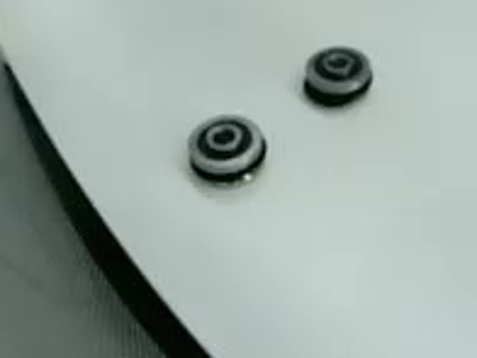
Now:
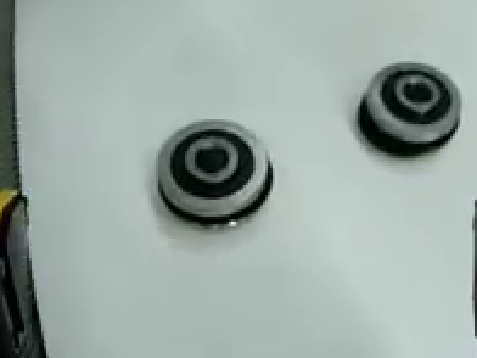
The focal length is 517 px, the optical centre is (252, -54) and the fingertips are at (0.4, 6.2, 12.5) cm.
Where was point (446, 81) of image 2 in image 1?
[355, 51]
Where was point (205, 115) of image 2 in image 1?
[209, 115]
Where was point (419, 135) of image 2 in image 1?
[347, 87]
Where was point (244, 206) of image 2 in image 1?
[252, 161]
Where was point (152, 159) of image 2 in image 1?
[183, 147]
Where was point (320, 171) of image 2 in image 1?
[292, 130]
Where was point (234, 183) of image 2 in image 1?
[242, 148]
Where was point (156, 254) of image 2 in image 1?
[207, 210]
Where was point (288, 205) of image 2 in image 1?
[281, 157]
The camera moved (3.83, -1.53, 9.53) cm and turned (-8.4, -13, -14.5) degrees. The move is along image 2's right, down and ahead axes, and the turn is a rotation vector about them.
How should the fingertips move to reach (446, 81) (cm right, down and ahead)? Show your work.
Match in image 1: (355, 51)
Lens distortion: too large to triangulate
Depth ≈ 21.1 cm
Right of the camera ≈ 8.5 cm
Down from the camera ≈ 6.0 cm
Offset = (right, down, depth) − fingertips = (8.5, 6.0, 21.1) − (0.4, 6.2, 12.5) = (8.1, -0.2, 8.6) cm
Is that point where the fingertips would close? no
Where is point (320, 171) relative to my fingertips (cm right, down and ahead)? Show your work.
Match in image 1: (292, 130)
Lens distortion: noticeable, but triangulation still works here
With the camera's turn undone = (292, 130) rotated by (8.4, 13, 14.5) degrees = (370, 72)
Parallax in y = 72 − 171 = -99 px
Pixels from centre = 72 − (-54) = 126 px
Depth = (focal length × move down − pixels from centre × move ahead) / parallax = (517 × (-1.53) − 126 × 9.53) / (-99) = (-791.01 − 1200.78) / (-99) = -1991.79 / (-99) = 20.1 cm
Right of the camera ≈ 2.8 cm
Down from the camera ≈ 9.4 cm
Offset = (right, down, depth) − fingertips = (2.8, 9.4, 20.1) − (0.4, 6.2, 12.5) = (2.4, 3.2, 7.6) cm
Is that point where the fingertips would close? no
